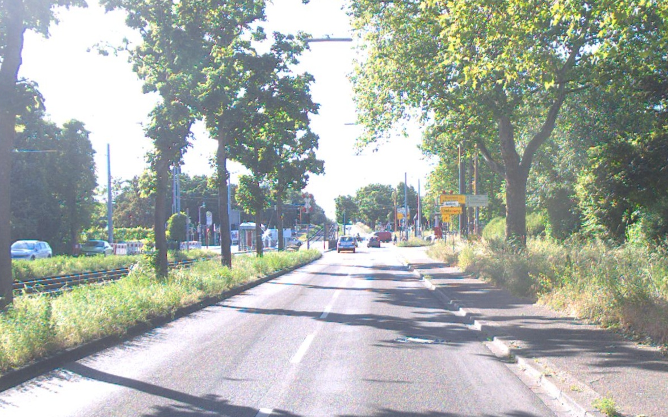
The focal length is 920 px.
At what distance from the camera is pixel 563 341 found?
12058mm

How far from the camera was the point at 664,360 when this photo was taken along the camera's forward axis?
974cm

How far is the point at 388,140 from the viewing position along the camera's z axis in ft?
116

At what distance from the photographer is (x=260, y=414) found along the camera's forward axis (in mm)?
7784

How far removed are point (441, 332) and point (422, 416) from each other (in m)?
6.64

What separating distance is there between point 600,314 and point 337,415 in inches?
318

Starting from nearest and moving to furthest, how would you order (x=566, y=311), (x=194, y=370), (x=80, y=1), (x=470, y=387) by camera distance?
1. (x=470, y=387)
2. (x=194, y=370)
3. (x=80, y=1)
4. (x=566, y=311)

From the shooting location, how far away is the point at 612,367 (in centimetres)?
959

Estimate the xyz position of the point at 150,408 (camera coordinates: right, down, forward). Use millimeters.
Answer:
(-1607, 1672, 8146)

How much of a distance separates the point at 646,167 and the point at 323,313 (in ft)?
40.7

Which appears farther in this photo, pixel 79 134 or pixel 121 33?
pixel 79 134

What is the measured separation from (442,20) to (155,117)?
8.58 meters

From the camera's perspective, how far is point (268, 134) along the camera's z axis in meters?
35.7

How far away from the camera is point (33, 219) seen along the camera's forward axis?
221ft

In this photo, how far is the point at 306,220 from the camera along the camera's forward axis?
6649cm

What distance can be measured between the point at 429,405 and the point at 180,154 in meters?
16.3

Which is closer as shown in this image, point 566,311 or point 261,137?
point 566,311

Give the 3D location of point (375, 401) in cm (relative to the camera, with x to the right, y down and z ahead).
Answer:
(38, 169, 839)

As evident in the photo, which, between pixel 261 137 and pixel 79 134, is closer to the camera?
pixel 261 137

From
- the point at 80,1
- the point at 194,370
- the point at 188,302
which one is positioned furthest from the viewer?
the point at 188,302

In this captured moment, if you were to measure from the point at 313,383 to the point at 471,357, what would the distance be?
8.34 ft

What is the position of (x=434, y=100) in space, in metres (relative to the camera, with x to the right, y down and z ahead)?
(3.72, -3.83, 33.79)

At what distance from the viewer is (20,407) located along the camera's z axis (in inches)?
329
